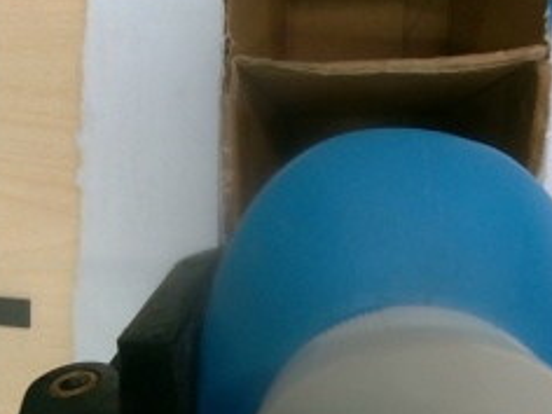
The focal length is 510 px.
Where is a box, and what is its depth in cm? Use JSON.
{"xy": [363, 47], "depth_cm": 30.1}
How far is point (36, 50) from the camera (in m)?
0.32
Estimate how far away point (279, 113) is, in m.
0.25
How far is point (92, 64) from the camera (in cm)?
30.9
